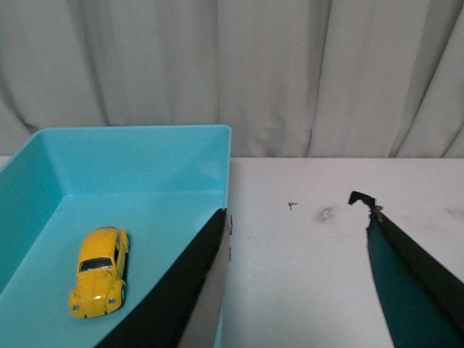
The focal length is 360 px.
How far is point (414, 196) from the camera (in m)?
0.507
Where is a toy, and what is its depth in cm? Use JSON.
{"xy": [97, 295], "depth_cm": 33.1}
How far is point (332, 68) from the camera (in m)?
0.470
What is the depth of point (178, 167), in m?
0.477
